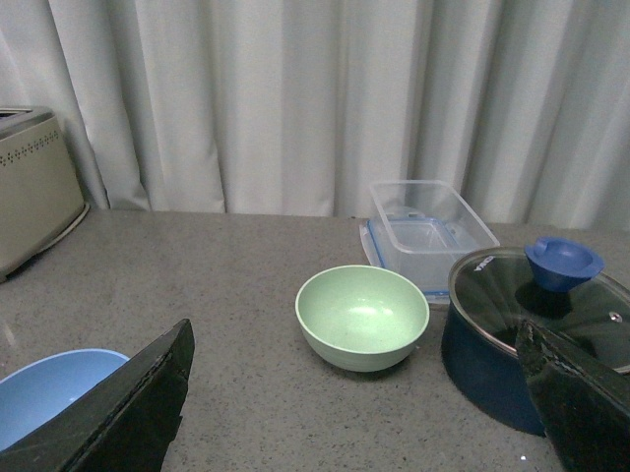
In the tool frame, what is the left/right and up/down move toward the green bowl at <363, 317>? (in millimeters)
right 46, down 230
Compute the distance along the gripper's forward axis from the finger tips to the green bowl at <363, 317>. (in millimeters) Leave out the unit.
269
